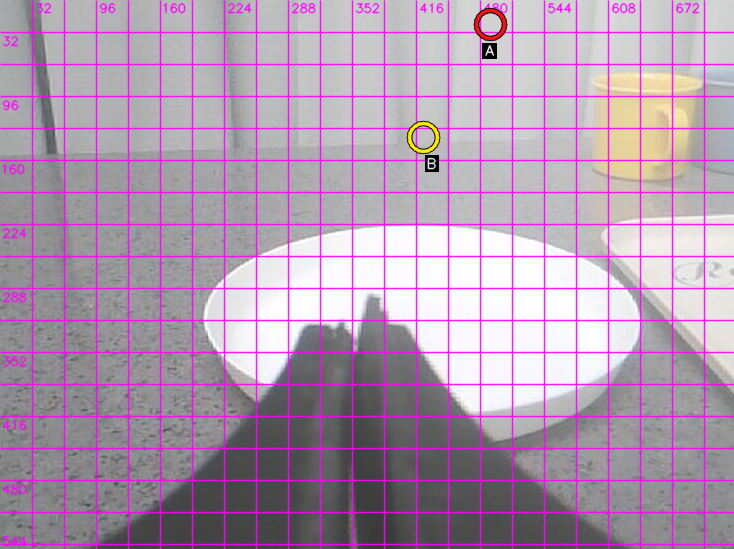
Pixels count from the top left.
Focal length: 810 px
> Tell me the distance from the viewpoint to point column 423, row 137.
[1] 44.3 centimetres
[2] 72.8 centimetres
[2] 72.8 centimetres
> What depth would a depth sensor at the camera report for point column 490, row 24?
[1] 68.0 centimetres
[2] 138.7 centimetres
[1] 68.0 centimetres
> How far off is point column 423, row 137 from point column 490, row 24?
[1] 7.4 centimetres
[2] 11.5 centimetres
[2] 11.5 centimetres
